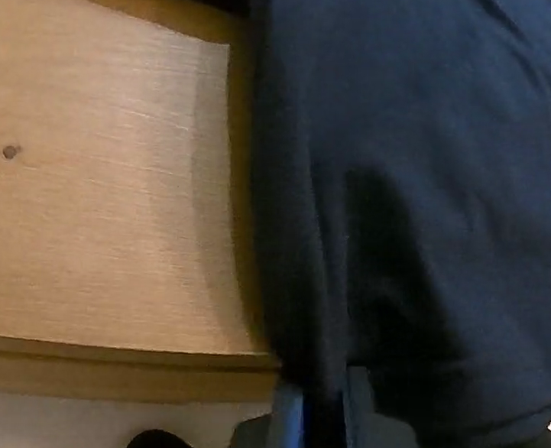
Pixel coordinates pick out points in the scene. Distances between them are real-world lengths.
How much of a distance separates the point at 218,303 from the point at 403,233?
2.37 inches

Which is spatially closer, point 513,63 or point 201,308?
point 201,308

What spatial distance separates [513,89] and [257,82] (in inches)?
5.18

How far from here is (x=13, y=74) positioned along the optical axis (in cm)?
12.4

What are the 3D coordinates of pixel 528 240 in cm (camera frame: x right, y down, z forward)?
(9.8, 0.5, 16.5)

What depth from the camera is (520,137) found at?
0.186 meters

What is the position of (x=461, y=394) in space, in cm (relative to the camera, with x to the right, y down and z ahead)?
(5.6, 5.2, 12.8)

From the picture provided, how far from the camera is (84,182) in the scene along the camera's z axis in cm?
12.4

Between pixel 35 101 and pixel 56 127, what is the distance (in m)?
0.012

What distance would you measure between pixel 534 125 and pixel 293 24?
12.4 centimetres

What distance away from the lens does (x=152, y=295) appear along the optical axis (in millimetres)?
120

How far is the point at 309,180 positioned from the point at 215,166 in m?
0.029

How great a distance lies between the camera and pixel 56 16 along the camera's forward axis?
13.7 centimetres

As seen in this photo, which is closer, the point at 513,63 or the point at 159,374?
the point at 159,374

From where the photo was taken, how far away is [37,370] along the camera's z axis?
0.119 metres

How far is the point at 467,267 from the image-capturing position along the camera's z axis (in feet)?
0.483

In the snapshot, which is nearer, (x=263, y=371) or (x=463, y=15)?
(x=263, y=371)

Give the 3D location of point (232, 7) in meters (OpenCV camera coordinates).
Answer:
(-0.018, -0.083, 0.168)

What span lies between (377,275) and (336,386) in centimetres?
4.0

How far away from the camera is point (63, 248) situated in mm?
115

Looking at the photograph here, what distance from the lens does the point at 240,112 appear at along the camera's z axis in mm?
154
